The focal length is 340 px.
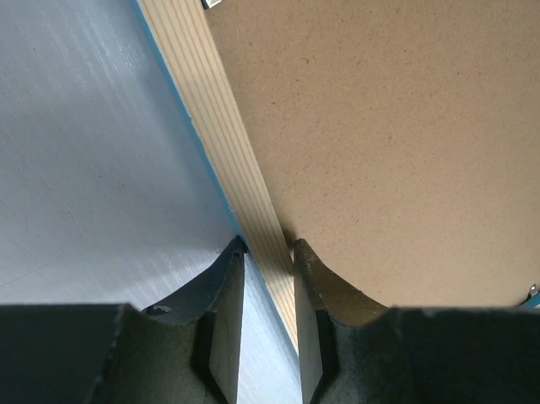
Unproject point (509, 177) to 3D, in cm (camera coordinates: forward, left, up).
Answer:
(20.2, -14.6, 1.5)

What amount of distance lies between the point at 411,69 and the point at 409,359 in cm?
13.3

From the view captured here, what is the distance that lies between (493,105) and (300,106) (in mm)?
110

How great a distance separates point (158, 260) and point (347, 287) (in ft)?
0.256

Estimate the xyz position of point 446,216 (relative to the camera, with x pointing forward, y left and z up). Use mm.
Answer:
(193, -103, -8)

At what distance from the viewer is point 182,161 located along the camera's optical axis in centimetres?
11.8

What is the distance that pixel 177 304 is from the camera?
3.02 inches

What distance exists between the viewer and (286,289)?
0.153m

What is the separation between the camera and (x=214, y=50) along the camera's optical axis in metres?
0.096

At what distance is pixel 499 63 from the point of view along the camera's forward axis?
154 millimetres

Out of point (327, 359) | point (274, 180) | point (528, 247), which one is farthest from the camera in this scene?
point (528, 247)

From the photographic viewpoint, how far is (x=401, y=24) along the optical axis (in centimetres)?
12.4

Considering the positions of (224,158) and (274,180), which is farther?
(274,180)

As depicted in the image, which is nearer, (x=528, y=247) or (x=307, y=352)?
(x=307, y=352)

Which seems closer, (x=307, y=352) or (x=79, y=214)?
(x=307, y=352)

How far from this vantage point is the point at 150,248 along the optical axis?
129 millimetres

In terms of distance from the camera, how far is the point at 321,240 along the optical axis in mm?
160

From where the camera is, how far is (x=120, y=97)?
102 mm

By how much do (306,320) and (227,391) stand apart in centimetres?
2.8

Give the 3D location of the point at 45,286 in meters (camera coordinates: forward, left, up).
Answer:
(0.120, 0.081, -0.030)

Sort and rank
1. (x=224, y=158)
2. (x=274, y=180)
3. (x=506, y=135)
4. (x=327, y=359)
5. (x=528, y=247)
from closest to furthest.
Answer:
(x=327, y=359) < (x=224, y=158) < (x=274, y=180) < (x=506, y=135) < (x=528, y=247)

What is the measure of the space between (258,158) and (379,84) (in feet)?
0.187

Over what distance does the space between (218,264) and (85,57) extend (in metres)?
0.071
